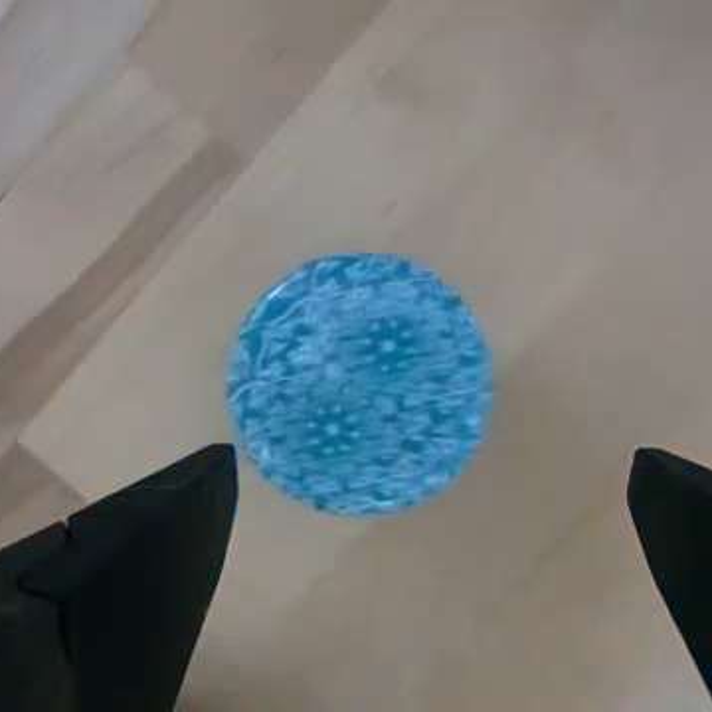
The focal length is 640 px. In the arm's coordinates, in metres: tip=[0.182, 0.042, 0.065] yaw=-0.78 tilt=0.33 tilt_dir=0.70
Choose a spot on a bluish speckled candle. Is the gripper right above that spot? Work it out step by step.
Bluish speckled candle: pixel (360, 386)
Where the gripper would land: (411, 442)
Gap right in the picture ≈ -0.011 m
Gap up in the picture ≈ 0.013 m
Picture right, in the arm's axes = (cos(yaw), sin(yaw)) = (cos(-0.78), sin(-0.78)) = (0.711, -0.703)
Picture up, in the arm's axes = (-sin(yaw), cos(yaw)) = (0.703, 0.711)
Move = gap right · picture right + gap up · picture up = -0.011 · (0.711, -0.703) + 0.013 · (0.703, 0.711) = (0.001, 0.017) m
Target = tip + move = (0.182, 0.042) + (0.001, 0.017) = (0.183, 0.059) m
Distance to move = √(0.001² + 0.017²) = 0.017 m
Lined up (within 0.02 m)? 0.017 < 0.02, so yes
